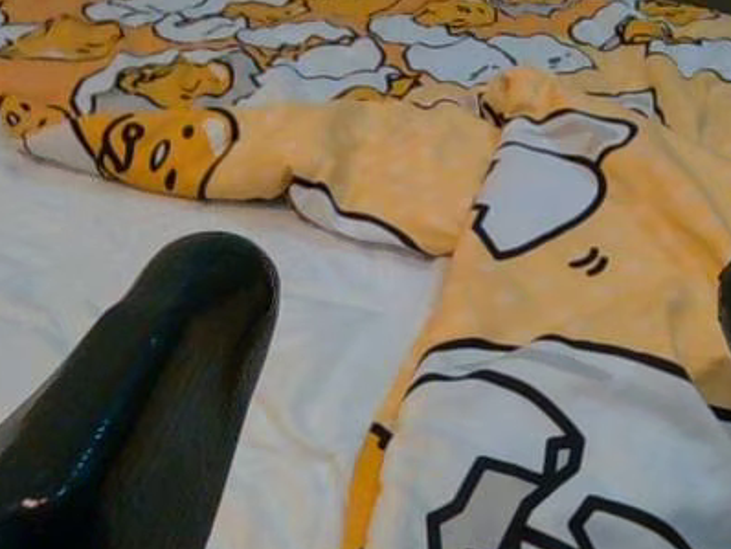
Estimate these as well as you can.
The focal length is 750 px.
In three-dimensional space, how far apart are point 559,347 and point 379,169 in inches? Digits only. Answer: 8.2
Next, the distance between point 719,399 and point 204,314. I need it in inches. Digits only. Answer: 12.5
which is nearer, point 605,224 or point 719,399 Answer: point 719,399
